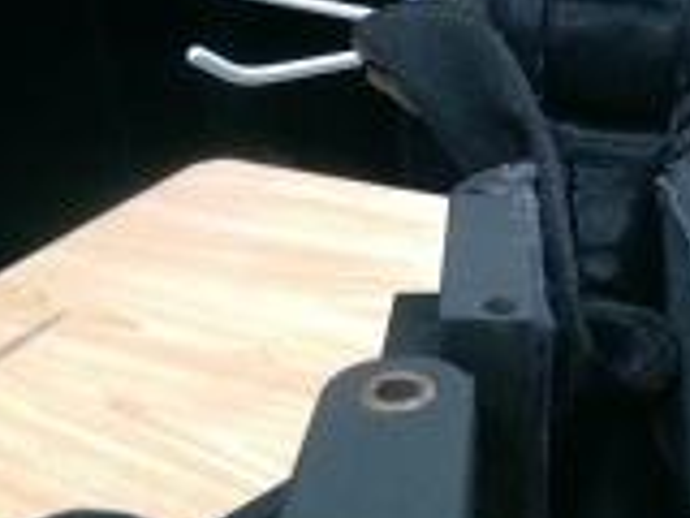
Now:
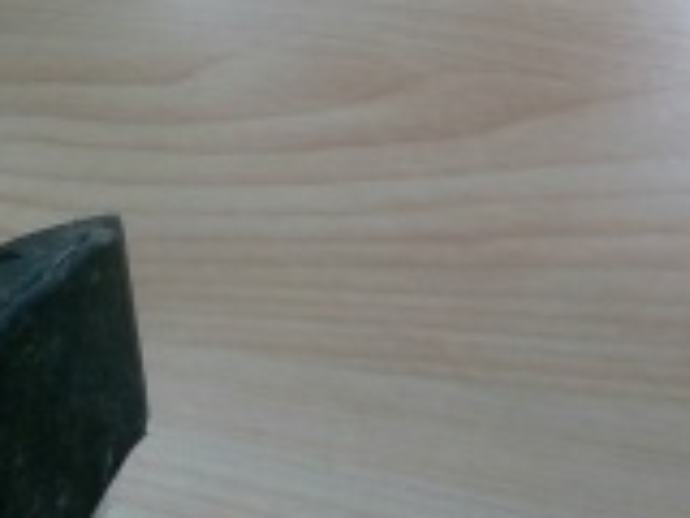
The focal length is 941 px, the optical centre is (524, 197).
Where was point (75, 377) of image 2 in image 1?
on the gripper
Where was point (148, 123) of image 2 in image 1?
out of view
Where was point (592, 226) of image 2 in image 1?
out of view
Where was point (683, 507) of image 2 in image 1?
out of view
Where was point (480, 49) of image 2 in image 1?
out of view
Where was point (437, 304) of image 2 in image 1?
out of view
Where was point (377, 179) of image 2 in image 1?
out of view
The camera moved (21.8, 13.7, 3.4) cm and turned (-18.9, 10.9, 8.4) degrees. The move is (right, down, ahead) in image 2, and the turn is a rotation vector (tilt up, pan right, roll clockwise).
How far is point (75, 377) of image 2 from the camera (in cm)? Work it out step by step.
In image 1: it moves with the camera, so can't triangulate
Estimated depth ≈ 8.1 cm
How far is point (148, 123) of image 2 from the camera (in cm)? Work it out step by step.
In image 1: out of view, so can't triangulate
Estimated depth ≈ 22.2 cm
